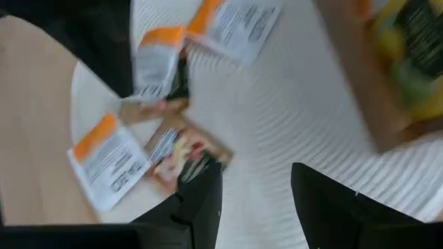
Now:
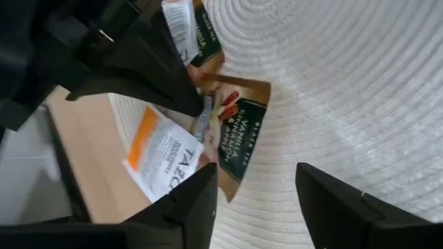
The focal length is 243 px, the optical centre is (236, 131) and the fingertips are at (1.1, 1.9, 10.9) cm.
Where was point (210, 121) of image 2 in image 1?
[173, 153]
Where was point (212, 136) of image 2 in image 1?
[173, 166]
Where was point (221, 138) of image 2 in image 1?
[182, 172]
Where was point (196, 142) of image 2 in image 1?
[146, 159]
